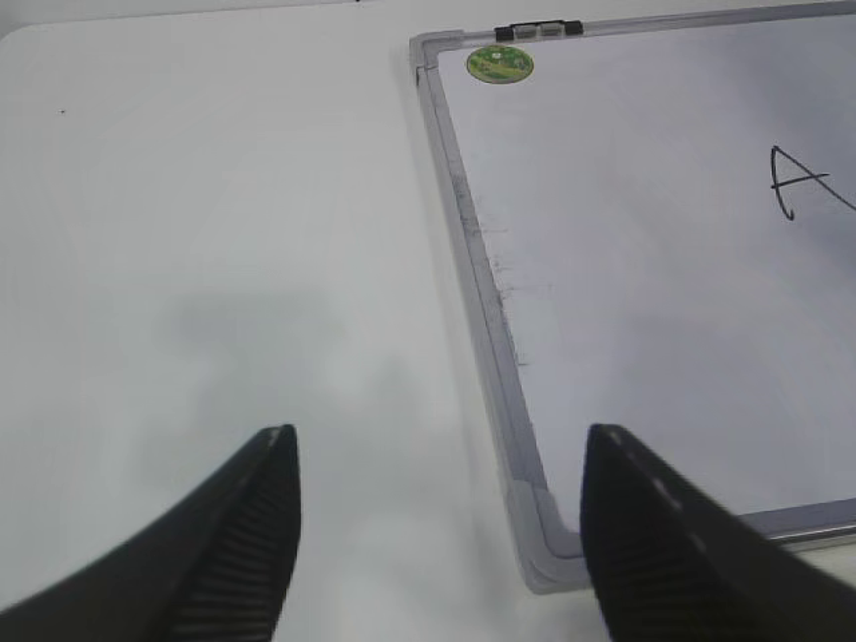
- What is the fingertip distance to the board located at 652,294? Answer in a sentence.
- The gap between the jaw tips and the board located at 652,294 is about 30.1 centimeters.
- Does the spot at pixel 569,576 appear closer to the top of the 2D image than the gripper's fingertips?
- No.
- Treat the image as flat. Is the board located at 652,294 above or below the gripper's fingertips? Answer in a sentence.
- In the image, the board located at 652,294 is above the gripper's fingertips.
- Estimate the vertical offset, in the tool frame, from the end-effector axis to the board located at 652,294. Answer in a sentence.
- The gripper's vertical error to the board located at 652,294, expressed in its own frame, is 6.4 centimeters down.
